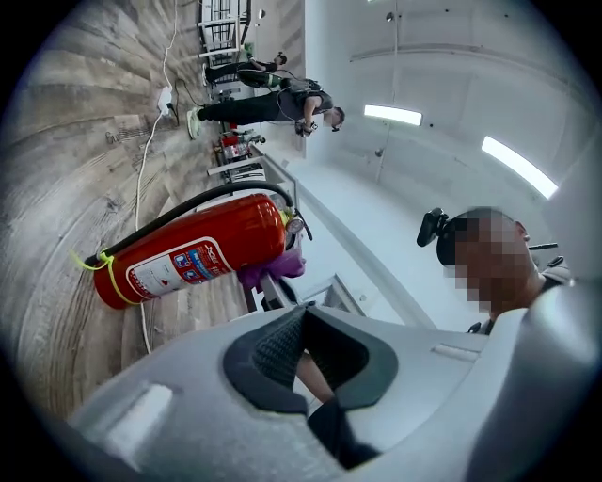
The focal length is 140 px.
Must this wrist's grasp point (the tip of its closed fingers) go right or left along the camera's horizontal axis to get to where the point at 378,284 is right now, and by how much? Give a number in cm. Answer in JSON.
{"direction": "right", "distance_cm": 81.5}

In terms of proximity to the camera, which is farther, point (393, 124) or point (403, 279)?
point (393, 124)

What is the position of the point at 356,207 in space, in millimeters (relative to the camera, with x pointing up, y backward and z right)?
(487, -2220, 853)

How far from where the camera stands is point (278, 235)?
0.236 metres

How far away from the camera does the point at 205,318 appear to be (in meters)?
0.511

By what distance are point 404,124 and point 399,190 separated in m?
1.273

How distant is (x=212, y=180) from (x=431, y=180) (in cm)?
331.6

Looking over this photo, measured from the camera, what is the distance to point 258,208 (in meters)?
0.216

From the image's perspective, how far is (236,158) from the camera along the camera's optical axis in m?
2.772

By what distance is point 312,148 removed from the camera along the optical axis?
3478 mm

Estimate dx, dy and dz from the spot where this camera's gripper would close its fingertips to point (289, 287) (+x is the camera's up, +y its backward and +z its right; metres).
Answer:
(-0.057, -0.194, -0.040)

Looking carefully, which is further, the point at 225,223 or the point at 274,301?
the point at 274,301

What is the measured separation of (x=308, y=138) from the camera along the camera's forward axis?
3.268 meters

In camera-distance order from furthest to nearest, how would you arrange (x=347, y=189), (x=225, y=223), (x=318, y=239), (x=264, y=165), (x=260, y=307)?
(x=347, y=189) → (x=318, y=239) → (x=264, y=165) → (x=260, y=307) → (x=225, y=223)

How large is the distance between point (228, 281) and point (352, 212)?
1900mm

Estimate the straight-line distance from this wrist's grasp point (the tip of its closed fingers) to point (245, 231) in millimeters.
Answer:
151

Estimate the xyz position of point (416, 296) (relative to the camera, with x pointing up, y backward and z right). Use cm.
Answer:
(-59.3, -116.0, 113.5)

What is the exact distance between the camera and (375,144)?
8.330 feet

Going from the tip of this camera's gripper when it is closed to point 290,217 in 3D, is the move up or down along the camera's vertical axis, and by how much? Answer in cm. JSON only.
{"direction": "up", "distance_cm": 9.0}

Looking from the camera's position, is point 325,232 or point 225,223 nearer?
point 225,223

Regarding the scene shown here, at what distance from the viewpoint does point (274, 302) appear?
0.245 metres

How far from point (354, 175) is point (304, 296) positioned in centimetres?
320.7

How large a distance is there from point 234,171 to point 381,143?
340.2 centimetres

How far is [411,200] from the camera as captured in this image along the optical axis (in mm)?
2269

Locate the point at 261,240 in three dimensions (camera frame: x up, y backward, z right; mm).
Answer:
(-5, -223, -67)

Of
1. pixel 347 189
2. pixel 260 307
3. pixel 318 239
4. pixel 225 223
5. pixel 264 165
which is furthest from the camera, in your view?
pixel 347 189

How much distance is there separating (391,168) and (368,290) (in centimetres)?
245.0
